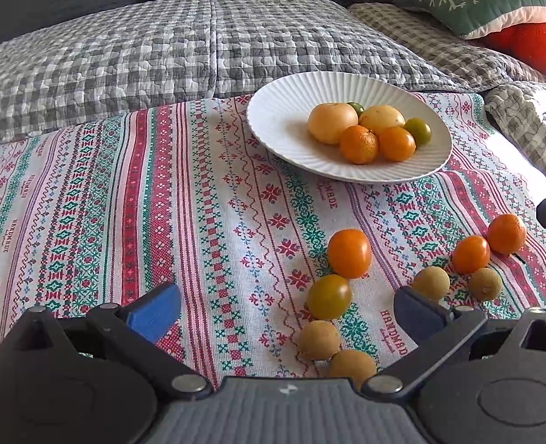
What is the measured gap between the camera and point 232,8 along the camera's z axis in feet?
1.971

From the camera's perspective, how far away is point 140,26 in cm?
45.8

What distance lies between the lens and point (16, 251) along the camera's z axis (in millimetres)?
237

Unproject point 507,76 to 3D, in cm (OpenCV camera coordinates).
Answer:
(38.7, -23.9, 41.1)

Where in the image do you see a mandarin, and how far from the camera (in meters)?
[506, 234], 0.235 meters

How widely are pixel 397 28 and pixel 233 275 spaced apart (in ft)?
2.198

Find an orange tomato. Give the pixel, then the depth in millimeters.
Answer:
(349, 253), 229 millimeters

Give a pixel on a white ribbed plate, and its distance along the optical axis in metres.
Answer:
[289,115], 0.347 metres

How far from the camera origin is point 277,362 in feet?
0.631

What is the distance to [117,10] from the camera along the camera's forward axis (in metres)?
0.616

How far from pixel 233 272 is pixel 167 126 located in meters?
0.210

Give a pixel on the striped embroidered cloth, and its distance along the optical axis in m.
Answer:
(119, 217), 0.264 m

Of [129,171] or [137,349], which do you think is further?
[129,171]

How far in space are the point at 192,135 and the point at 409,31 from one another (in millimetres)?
536

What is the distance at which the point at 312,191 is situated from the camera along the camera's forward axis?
28.4 cm

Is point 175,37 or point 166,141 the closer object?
point 166,141

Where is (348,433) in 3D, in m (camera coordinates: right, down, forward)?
(0.012, 0.034, 0.045)

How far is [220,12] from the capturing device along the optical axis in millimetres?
572

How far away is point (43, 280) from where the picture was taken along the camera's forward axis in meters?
0.222

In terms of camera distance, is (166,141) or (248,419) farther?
(166,141)

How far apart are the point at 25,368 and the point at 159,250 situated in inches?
7.60
